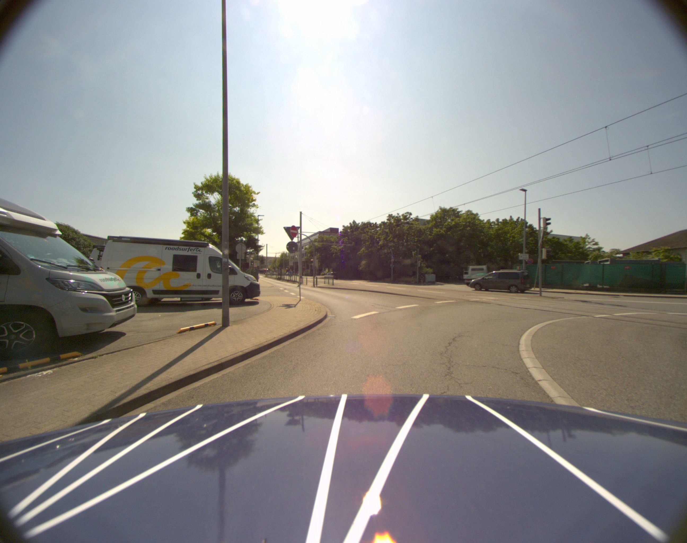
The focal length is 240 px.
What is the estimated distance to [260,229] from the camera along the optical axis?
34019mm

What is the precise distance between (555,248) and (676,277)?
1334 inches

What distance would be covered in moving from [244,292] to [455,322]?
8432 millimetres

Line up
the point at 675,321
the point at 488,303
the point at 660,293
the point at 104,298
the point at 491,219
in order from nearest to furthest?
1. the point at 104,298
2. the point at 675,321
3. the point at 488,303
4. the point at 660,293
5. the point at 491,219

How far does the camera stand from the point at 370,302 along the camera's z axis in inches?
540

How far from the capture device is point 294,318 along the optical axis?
8.11 meters

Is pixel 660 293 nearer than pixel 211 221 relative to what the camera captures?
Yes

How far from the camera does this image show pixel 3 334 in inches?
137

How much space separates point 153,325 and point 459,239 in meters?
36.9

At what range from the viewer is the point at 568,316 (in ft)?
31.0

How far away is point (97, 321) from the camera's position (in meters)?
4.17

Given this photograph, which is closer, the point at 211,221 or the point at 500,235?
the point at 211,221

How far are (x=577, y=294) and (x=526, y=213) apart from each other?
8.57m

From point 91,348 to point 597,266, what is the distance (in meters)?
28.4

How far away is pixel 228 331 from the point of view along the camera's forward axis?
614cm

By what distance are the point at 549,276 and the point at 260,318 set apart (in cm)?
2501

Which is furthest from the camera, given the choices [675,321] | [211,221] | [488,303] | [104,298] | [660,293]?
[211,221]

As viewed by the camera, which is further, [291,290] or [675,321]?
[291,290]

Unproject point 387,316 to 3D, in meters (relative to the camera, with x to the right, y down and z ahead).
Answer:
(1.65, 1.62, 9.23)

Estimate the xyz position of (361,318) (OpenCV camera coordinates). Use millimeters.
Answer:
(626, 1630, 8805)

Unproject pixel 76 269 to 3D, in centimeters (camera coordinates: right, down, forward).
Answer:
(-568, -11, 510)

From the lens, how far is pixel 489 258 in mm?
40397

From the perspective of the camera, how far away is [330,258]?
2533 inches
